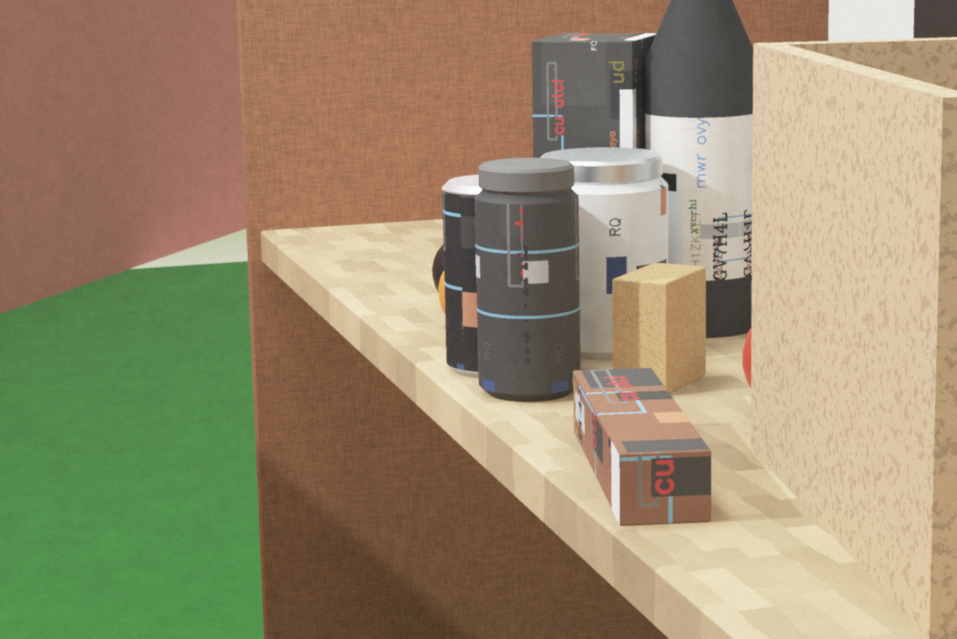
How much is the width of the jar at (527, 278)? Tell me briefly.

Maybe 6.1 centimeters.

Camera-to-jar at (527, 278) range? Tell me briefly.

Estimated at 122.9 centimeters.

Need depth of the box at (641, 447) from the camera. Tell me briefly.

100.5 centimeters, roughly.

